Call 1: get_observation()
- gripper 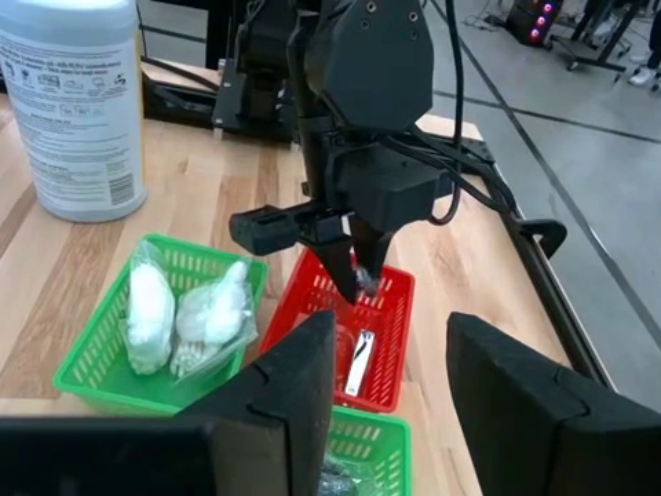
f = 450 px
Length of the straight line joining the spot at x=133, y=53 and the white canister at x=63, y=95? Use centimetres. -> About 6.6 cm
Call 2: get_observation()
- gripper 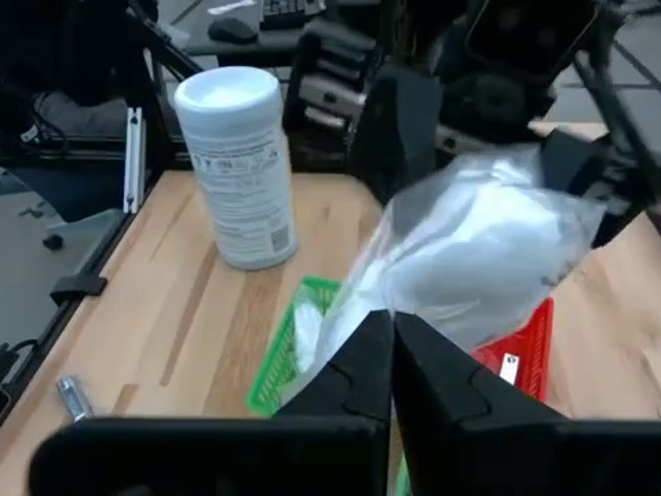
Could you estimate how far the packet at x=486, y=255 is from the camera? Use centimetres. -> About 13.5 cm
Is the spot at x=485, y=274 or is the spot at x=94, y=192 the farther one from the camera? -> The spot at x=94, y=192
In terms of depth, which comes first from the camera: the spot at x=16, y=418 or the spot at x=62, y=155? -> The spot at x=16, y=418
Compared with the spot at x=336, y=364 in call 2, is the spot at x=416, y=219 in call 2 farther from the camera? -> Yep
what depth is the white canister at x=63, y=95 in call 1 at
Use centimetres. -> About 37.1 cm
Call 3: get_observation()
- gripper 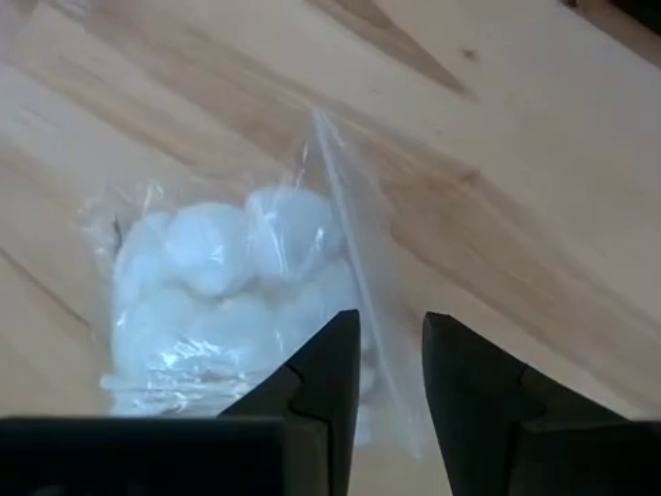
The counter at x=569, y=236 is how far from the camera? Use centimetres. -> About 13.4 cm
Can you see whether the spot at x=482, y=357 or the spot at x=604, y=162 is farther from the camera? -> The spot at x=604, y=162
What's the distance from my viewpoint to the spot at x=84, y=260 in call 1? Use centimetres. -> About 43.5 cm
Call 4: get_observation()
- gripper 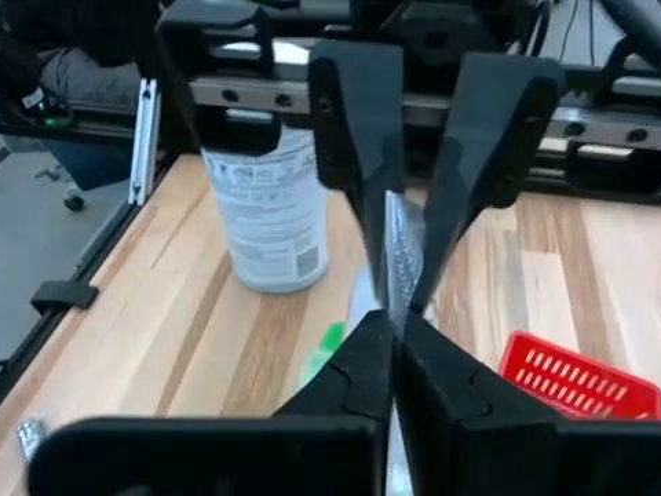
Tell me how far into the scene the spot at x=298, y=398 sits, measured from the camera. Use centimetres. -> About 6.4 cm
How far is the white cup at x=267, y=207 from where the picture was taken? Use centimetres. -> About 37.6 cm
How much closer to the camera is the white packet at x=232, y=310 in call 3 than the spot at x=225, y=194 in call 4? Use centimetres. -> 23.8 cm
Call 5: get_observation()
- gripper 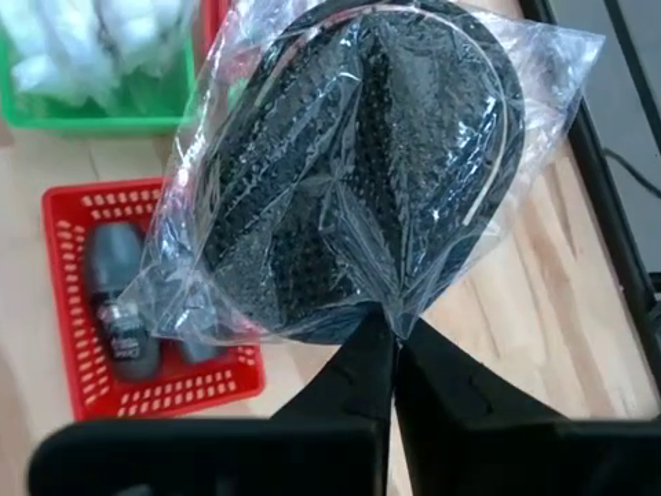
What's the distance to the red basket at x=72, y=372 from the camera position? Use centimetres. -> About 27.0 cm
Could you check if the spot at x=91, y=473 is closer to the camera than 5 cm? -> Yep
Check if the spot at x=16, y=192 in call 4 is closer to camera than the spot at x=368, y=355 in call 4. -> Nope
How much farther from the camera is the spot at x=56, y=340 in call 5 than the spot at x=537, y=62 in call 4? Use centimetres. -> 19.6 cm
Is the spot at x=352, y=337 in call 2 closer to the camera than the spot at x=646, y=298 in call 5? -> Yep
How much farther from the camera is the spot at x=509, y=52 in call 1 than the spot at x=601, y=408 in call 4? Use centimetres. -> 399.8 cm
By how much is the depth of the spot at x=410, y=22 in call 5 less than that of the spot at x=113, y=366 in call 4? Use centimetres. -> 30.5 cm
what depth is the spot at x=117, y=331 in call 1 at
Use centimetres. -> About 36.5 cm
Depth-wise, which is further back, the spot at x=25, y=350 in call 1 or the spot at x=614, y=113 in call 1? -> The spot at x=614, y=113 in call 1
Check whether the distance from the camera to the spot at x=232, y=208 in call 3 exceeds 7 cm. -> Yep
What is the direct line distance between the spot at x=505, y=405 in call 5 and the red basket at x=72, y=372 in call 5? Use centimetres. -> About 28.0 cm
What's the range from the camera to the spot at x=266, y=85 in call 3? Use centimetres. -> About 14.2 cm
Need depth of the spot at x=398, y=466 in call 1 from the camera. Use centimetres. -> About 31.7 cm
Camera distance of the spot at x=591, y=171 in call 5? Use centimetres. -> About 46.6 cm
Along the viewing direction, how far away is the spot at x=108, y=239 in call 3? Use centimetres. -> About 14.8 cm
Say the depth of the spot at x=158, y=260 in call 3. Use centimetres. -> About 14.1 cm
